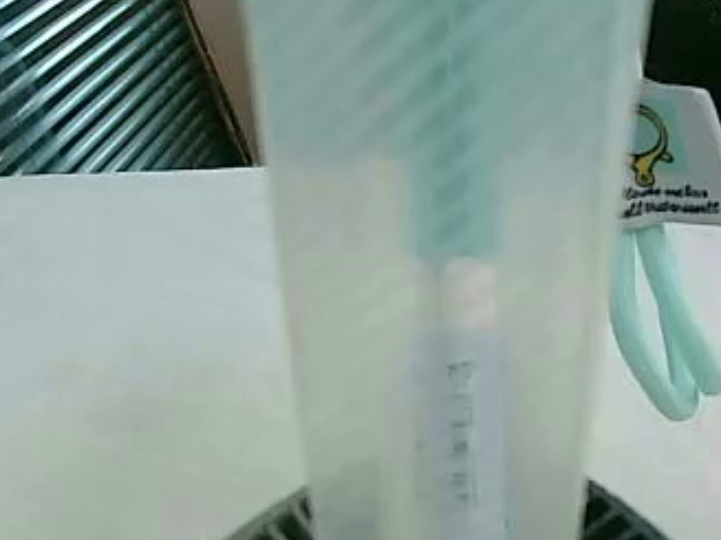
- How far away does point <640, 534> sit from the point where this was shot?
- 152 mm
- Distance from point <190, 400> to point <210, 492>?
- 50 mm
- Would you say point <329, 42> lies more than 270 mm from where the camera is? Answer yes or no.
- no
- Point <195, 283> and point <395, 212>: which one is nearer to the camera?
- point <395, 212>
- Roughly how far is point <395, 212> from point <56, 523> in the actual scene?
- 237 mm
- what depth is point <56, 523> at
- 318 mm
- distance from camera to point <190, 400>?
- 354 mm
